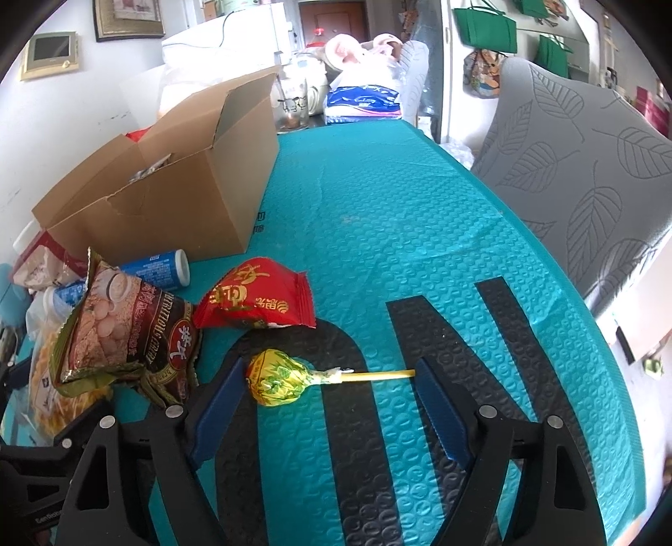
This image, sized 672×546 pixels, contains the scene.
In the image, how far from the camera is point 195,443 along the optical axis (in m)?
0.059

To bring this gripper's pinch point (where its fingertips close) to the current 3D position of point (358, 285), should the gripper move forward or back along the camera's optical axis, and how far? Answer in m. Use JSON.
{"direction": "forward", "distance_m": 0.030}

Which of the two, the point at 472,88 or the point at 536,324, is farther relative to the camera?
the point at 472,88

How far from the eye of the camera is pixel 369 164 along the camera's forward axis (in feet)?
0.893

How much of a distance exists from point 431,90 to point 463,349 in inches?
83.82

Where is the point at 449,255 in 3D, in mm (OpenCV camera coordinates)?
(83, -22, 167)

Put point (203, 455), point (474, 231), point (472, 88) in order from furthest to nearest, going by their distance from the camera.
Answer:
1. point (472, 88)
2. point (474, 231)
3. point (203, 455)

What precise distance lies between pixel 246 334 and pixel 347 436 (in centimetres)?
8.0

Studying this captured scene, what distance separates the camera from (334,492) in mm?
85

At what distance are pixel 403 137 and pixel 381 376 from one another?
0.337 metres

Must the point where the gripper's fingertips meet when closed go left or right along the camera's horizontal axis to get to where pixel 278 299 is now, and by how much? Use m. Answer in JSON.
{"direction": "left", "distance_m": 0.026}

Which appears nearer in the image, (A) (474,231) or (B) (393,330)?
(B) (393,330)

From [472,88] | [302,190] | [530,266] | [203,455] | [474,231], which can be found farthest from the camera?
[472,88]

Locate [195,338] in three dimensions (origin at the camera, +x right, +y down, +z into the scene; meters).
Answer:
(-0.076, 0.029, 0.129)

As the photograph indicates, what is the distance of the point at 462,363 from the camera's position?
0.384 feet

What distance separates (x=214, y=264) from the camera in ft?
0.613

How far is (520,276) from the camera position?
0.144 meters

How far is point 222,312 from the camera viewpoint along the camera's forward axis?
0.419 ft

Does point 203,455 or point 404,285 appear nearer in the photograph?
point 203,455

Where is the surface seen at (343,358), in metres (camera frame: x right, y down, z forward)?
(0.007, 0.037, 0.129)

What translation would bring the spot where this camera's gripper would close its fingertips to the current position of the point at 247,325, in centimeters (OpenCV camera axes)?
(-4.7, -1.5, 0.7)

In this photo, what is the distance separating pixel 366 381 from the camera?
0.119 m

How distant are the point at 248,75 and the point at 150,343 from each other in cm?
55.2

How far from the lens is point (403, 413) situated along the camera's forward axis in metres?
0.106

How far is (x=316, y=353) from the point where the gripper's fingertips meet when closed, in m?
0.009

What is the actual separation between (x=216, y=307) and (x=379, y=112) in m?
0.453

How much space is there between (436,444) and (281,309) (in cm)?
9.6
